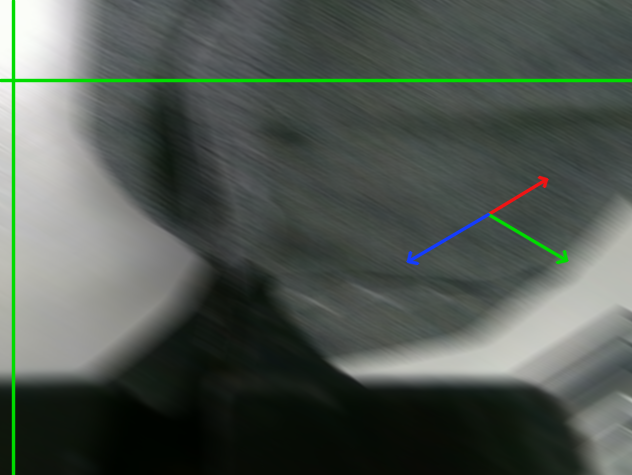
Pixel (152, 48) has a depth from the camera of thirteen centimetres.
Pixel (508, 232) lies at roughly eighteen centimetres from the camera.
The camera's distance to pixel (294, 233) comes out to sixteen centimetres.
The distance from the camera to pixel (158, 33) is thirteen centimetres.
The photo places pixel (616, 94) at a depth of seventeen centimetres.
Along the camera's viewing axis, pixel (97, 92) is thirteen centimetres out.
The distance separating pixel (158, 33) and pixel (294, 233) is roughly six centimetres.
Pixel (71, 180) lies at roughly fifteen centimetres from the camera.
